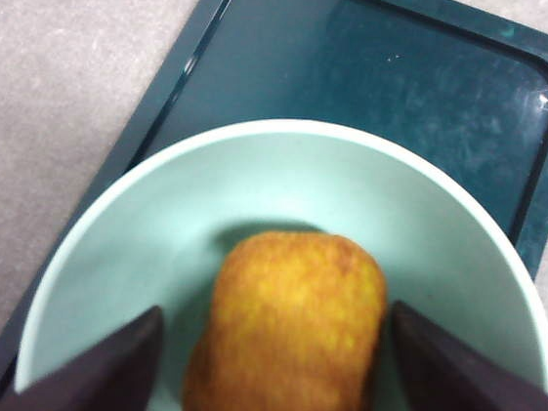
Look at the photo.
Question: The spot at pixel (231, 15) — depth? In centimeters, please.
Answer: approximately 19.9 centimetres

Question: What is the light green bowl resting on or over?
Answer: A dark tray

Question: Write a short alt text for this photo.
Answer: A bumpy orange-brown object sits in a pale green bowl, with dark gripper fingers on either side.

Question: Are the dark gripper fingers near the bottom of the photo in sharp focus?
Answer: No, they look blurry.

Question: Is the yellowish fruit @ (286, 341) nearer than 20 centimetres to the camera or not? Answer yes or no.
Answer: yes

